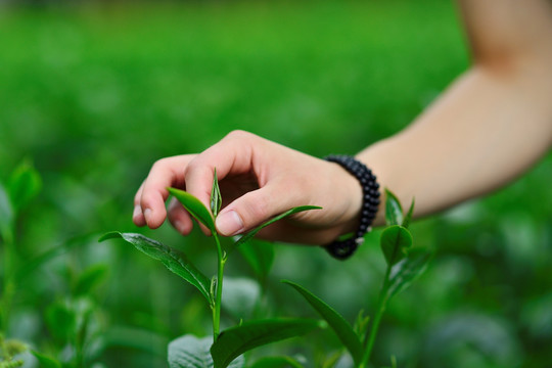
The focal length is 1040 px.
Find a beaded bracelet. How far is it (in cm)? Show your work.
Position in the image: (366, 205)
Endpoints: (349, 257), (361, 163)
Apparent size = sqrt((361 - 349)^2 + (257 - 163)^2) = 95 px
Physical size ≈ 7.0 cm
Depth = focal length * physical size / apparent size = 1040 * 7.0 / 95 = 76.6 cm
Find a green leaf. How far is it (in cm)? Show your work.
Position in the image: (167, 260)
Endpoints: (113, 231), (210, 286)
Apparent size = sqrt((210 - 113)^2 + (286 - 231)^2) = 112 px
Physical size ≈ 5.9 cm
Depth = focal length * physical size / apparent size = 1040 * 5.9 / 112 = 54.8 cm
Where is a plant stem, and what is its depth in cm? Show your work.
Position in the image: (218, 289)
Endpoints: (215, 340), (218, 235)
Apparent size = sqrt((218 - 215)^2 + (340 - 235)^2) = 105 px
Physical size ≈ 5.5 cm
Depth = focal length * physical size / apparent size = 1040 * 5.5 / 105 = 54.5 cm
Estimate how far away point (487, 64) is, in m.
0.94
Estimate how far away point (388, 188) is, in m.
0.82
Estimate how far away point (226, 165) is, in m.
0.62
